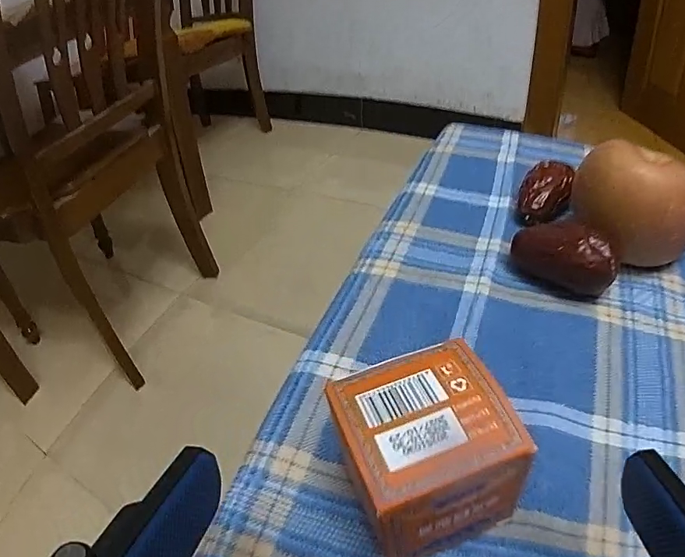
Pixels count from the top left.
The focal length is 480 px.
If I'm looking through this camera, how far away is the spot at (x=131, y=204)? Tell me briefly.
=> It's 1516 mm away.
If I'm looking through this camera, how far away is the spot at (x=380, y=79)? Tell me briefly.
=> It's 1585 mm away.
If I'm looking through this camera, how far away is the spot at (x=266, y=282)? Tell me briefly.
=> It's 1142 mm away.
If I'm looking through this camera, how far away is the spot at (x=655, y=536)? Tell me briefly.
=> It's 72 mm away.
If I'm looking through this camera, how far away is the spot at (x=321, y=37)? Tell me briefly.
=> It's 1569 mm away.
